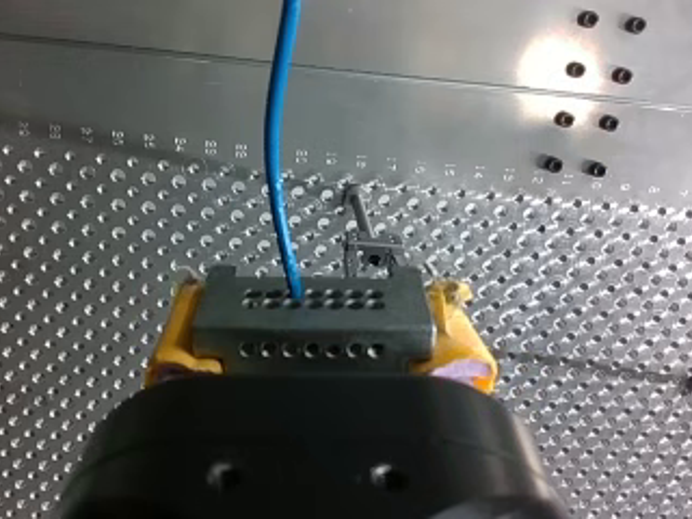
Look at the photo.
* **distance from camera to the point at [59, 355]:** 46.9 cm.
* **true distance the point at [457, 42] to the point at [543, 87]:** 6.4 cm.
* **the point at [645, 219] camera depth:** 46.2 cm.
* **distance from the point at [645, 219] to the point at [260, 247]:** 26.8 cm.
